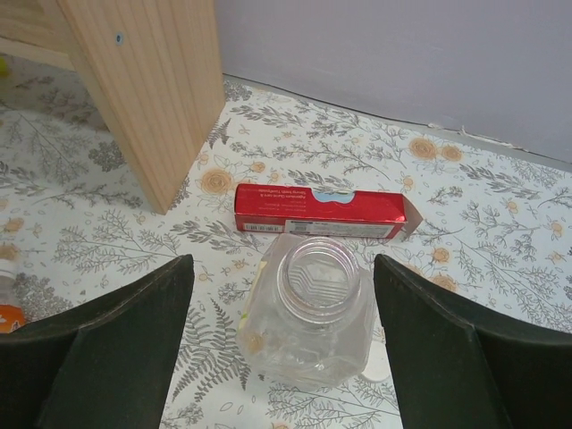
Find the depth of the spot at pixel <193, 13>.
[1] 614 mm
[2] 353 mm
[2]
Is the distance from the camera to the spot at pixel <172, 101> greater than the distance to the spot at pixel <370, 331>?
[1] Yes
[2] No
[1]
How far is the spot at pixel <230, 125> from me, looking through this camera?
[1] 875 mm
[2] 497 mm
[2]
Range to the spot at pixel <392, 180>?
[1] 466 mm
[2] 174 mm
[3] 284 mm
[1]
What's the depth to the spot at pixel <371, 87>?
[1] 279 mm
[2] 511 mm
[3] 153 mm
[4] 935 mm
[2]
